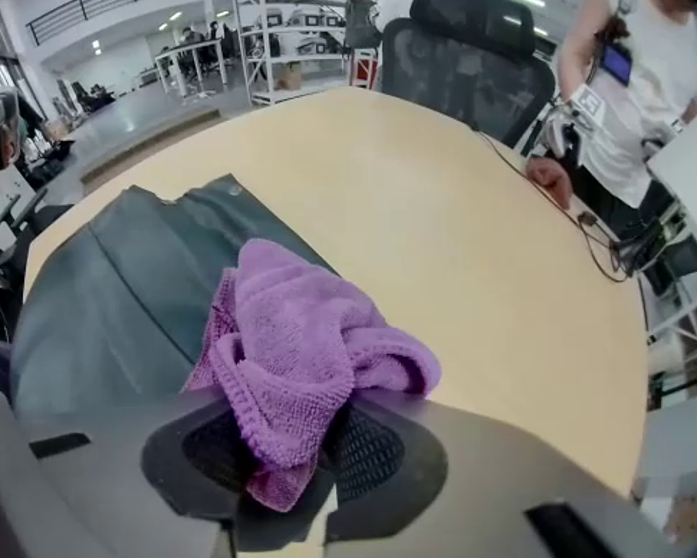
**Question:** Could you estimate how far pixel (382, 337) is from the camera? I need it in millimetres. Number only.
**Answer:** 91

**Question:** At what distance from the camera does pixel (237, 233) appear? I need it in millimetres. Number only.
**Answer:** 197

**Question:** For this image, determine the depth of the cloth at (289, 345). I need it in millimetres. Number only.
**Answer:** 82

